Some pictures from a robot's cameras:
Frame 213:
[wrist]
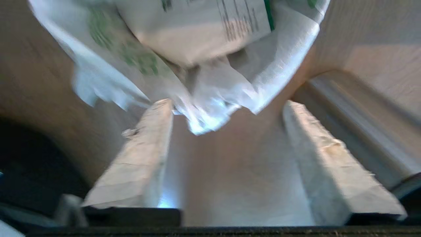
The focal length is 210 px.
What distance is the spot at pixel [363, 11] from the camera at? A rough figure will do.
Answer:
Estimated at 21 in.
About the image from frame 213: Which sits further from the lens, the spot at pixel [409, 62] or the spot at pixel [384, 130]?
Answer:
The spot at pixel [409, 62] lies farther out.
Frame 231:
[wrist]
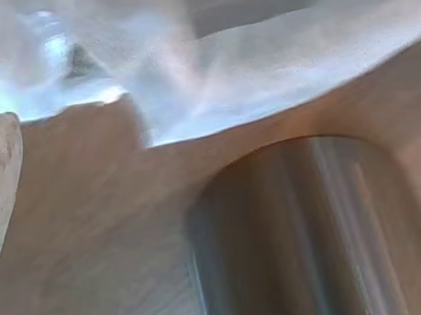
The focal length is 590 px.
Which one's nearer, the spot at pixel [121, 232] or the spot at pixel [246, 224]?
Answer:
The spot at pixel [246, 224], I think.
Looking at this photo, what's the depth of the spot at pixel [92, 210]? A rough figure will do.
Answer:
Close to 25 in.
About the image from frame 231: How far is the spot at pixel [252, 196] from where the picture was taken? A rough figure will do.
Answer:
22 in or so.
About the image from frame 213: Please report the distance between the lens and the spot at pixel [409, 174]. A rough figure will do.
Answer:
It's roughly 13 in from the lens.
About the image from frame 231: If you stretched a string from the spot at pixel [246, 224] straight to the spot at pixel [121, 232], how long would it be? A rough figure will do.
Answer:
About 7 in, straight-line.
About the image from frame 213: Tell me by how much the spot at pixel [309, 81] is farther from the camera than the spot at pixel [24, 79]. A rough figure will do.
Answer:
The spot at pixel [309, 81] is 5 in farther back.
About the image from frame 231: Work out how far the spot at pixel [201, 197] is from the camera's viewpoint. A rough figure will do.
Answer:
About 25 in from the camera.
